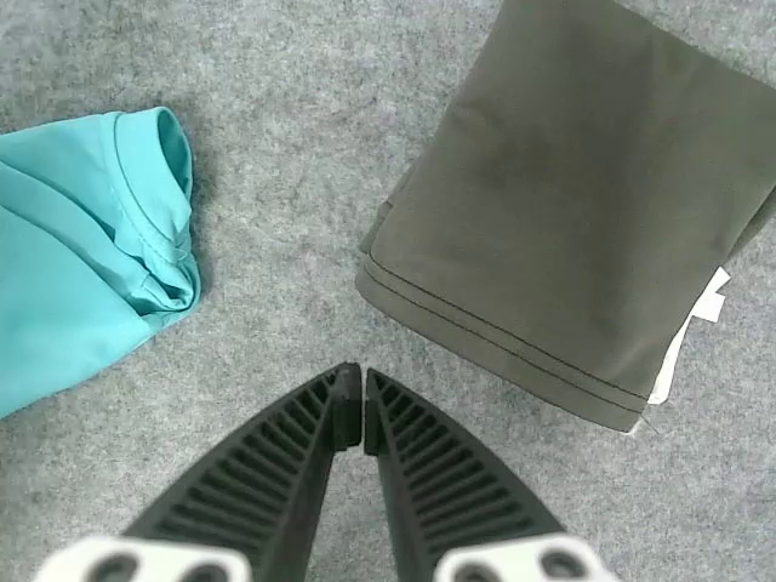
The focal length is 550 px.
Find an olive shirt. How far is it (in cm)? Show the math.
Pixel: (582, 206)
Opposite edges: (483, 367), (679, 40)
Size in the image = √((679 − 483)² + (367 − 40)²) = 381 px
Actual size ≈ 16.2 cm
Depth = focal length × actual size / size in the image = 550 × 16.2 / 381 = 23.4 cm
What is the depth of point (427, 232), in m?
0.24
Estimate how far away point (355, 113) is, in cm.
27.3
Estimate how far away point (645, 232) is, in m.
0.24
